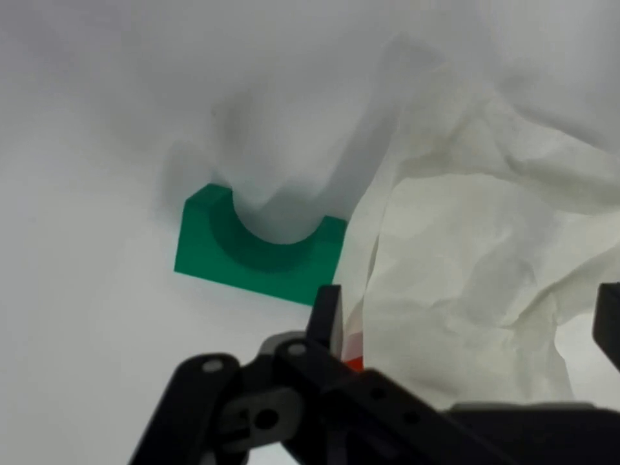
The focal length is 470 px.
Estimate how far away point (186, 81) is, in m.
0.19
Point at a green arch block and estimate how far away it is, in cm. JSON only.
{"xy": [222, 256], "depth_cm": 18.2}
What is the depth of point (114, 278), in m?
0.22
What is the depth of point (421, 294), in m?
0.21
